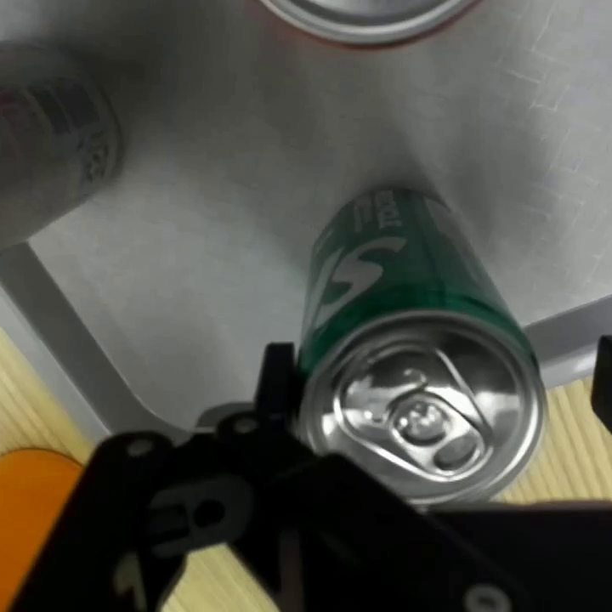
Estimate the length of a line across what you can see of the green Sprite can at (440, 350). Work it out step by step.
Actual size ≈ 5.4 cm
Opposite edges: (302, 333), (536, 362)
Size in pixels = √((536 - 302)² + (362 - 333)²) = 236 px
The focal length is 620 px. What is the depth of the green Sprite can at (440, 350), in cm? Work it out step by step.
Distance from the camera = focal length · actual size / size in pixels = 620 · 5.4 / 236 = 14.2 cm
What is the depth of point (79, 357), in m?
0.248
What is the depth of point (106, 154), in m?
0.205
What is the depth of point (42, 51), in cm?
19.6
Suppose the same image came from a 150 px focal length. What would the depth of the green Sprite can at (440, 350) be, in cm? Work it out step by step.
Distance from the camera = focal length · actual size / size in pixels = 150 · 5.4 / 236 = 3.4 cm
